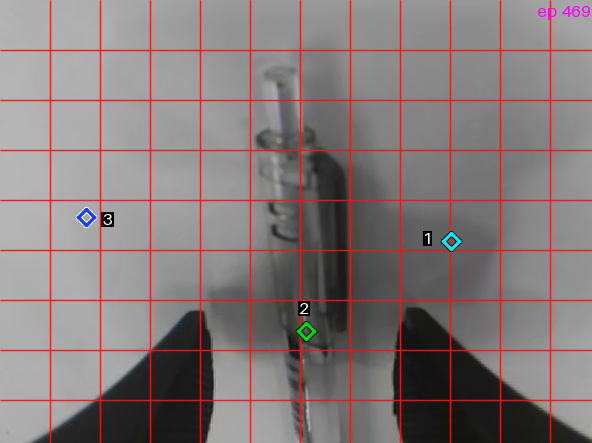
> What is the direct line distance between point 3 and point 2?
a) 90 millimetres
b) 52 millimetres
b) 52 millimetres
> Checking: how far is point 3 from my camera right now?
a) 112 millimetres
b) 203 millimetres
a) 112 millimetres
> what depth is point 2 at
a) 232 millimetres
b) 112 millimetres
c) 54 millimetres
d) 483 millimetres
b) 112 millimetres
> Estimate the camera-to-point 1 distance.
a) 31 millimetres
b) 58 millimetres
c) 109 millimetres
c) 109 millimetres
